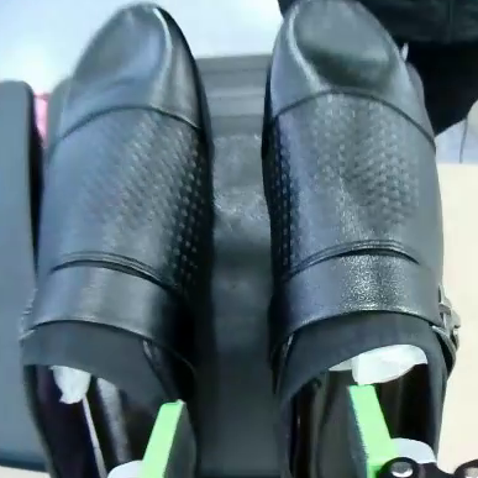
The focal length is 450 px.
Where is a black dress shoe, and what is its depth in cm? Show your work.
Location: (350, 155)
Edge pixels: (275, 282), (441, 267)
Apparent size = √((441 - 275)² + (282 - 267)²) = 167 px
Actual size ≈ 6.5 cm
Distance = focal length · actual size / apparent size = 450 · 6.5 / 167 = 17.5 cm
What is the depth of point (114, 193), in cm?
17.0
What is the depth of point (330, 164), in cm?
17.1
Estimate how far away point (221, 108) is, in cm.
22.1
